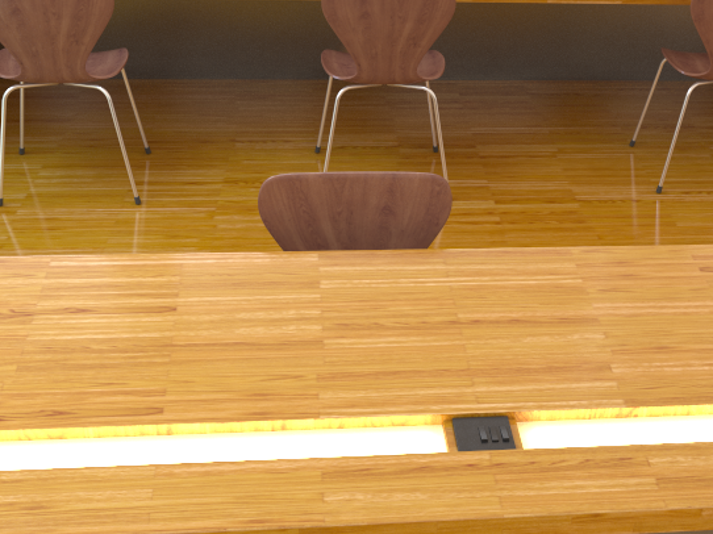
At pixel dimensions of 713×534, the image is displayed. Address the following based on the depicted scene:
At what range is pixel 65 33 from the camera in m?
3.42

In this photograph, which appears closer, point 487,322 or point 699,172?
point 487,322

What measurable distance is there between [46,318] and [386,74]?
175cm

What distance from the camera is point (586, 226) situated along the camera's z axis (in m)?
3.62

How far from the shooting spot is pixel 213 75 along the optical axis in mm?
4570

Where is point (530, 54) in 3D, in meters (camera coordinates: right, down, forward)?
(0.69, -0.84, 4.59)

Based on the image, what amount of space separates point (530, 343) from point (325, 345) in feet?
1.16

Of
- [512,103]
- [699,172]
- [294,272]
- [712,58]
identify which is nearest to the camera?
[294,272]

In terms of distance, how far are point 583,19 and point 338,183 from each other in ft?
8.12

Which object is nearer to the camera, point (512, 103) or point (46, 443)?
point (46, 443)

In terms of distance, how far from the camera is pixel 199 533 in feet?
5.30

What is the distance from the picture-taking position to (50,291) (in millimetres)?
2139

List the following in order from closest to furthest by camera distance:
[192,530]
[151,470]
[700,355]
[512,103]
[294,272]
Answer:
[192,530], [151,470], [700,355], [294,272], [512,103]

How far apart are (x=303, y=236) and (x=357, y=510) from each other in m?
0.86

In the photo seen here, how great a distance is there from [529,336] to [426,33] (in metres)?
1.66

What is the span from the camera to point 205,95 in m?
4.44

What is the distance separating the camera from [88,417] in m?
1.83

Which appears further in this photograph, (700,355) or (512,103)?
(512,103)

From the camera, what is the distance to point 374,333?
2029mm

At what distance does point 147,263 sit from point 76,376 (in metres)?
0.36

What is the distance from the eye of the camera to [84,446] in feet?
5.91

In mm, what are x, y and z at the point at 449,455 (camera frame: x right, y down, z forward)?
(140, 285, 1749)

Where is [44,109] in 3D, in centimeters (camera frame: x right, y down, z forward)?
(-111, -56, 430)
